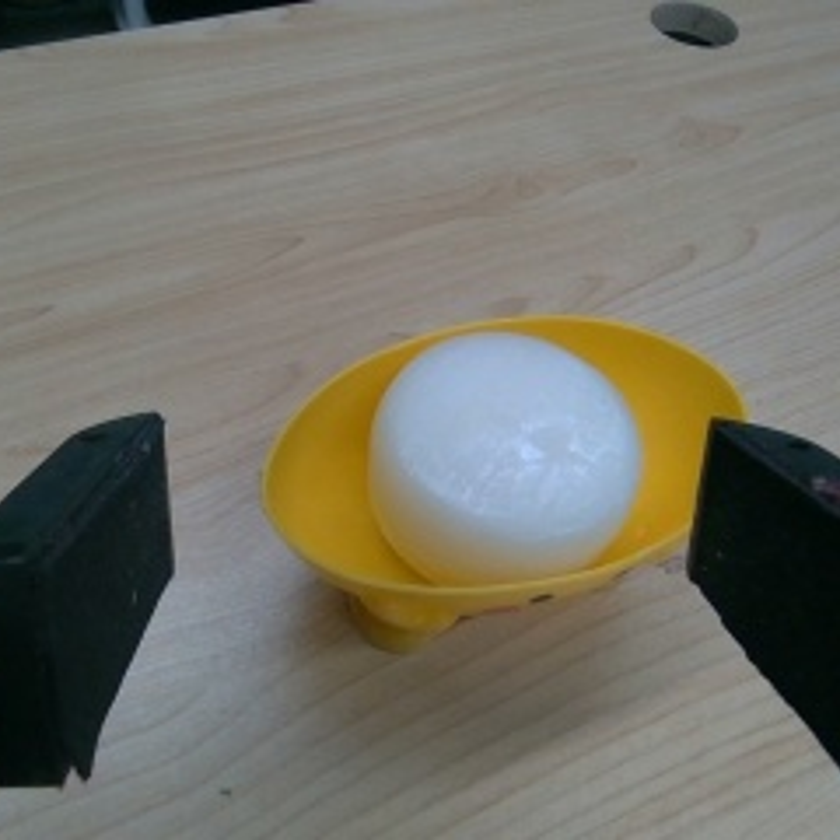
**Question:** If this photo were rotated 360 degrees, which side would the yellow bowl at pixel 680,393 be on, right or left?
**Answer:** right

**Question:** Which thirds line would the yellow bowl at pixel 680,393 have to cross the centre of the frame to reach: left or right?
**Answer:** left

